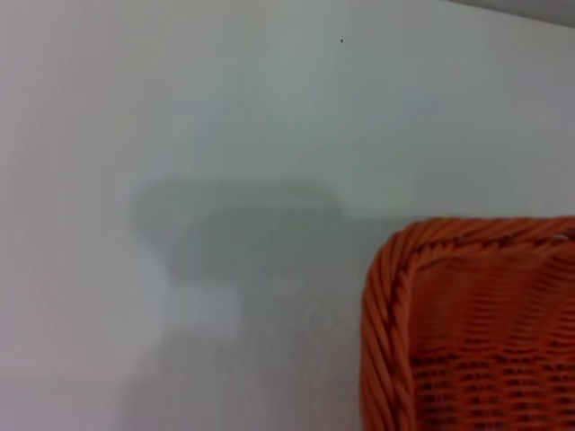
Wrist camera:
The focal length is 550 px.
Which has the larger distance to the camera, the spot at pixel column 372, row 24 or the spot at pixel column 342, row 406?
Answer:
spot at pixel column 372, row 24
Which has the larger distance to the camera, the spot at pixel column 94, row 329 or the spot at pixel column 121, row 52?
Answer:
spot at pixel column 121, row 52
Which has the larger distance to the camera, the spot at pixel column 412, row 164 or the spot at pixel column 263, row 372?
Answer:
spot at pixel column 412, row 164
